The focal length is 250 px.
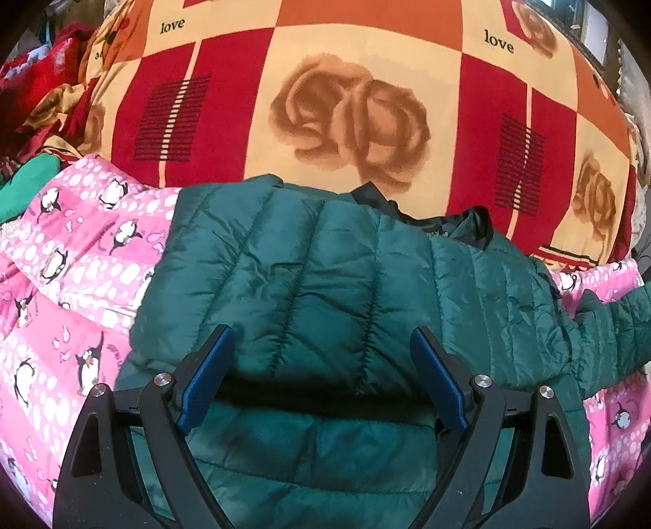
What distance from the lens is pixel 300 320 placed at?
0.139 m

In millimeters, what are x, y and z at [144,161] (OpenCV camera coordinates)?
(-270, -160, 286)

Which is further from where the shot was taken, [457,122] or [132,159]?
[132,159]

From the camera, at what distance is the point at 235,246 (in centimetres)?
16.4

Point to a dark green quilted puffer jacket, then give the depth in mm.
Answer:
[326, 285], 158 mm

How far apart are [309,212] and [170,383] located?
0.160 m

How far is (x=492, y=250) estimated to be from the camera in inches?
9.63

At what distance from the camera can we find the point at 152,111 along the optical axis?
0.875ft

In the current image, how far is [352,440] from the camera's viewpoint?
116mm

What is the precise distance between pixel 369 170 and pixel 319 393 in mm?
250

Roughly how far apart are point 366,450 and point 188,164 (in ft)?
1.201

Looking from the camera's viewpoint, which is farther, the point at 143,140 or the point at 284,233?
the point at 143,140

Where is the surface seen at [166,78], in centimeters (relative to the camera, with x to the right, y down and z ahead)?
(-24.8, -29.9, 25.5)

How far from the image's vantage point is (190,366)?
0.078m

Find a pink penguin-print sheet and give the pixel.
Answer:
(61, 293)

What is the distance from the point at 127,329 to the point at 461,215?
0.381 meters

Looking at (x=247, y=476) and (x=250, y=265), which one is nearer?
(x=247, y=476)

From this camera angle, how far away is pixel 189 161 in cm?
28.8

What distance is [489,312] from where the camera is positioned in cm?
17.1
